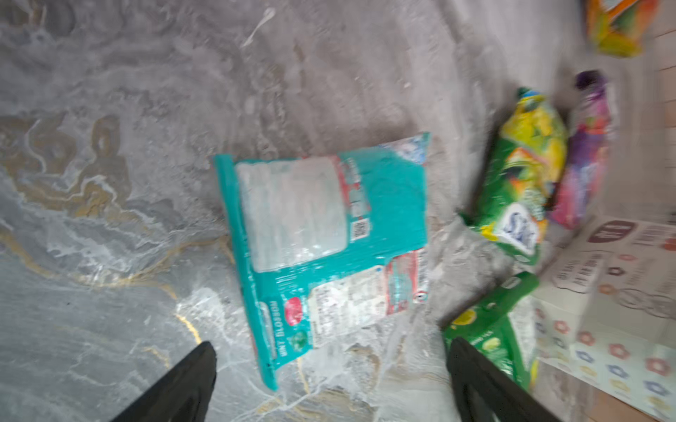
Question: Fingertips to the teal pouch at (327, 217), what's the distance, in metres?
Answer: 0.067 metres

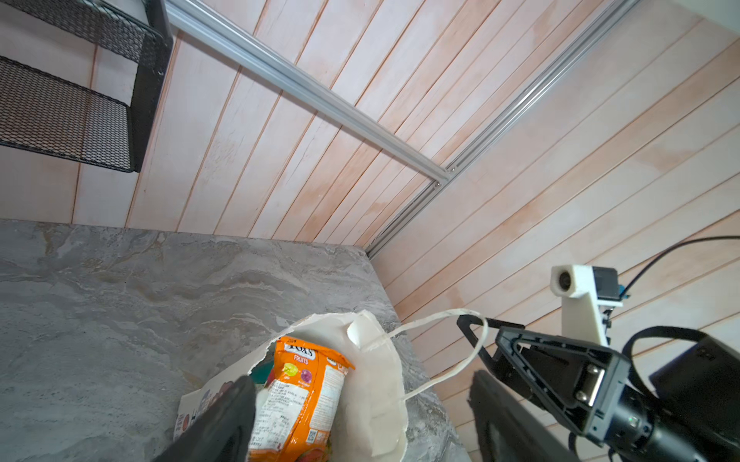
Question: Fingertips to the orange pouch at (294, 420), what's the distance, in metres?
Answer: 0.231 metres

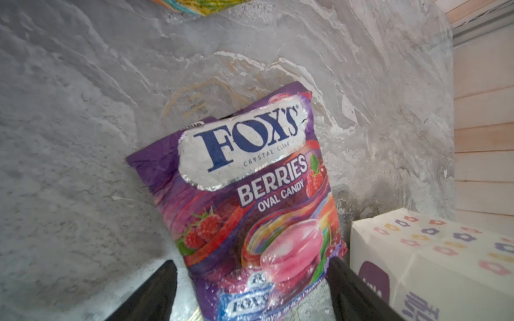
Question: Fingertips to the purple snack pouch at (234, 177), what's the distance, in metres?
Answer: 0.045 metres

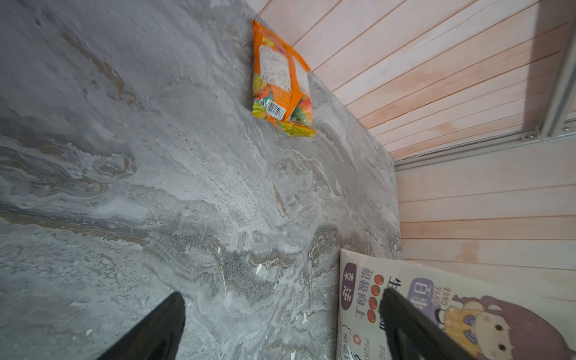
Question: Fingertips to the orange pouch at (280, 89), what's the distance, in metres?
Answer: 0.260 metres

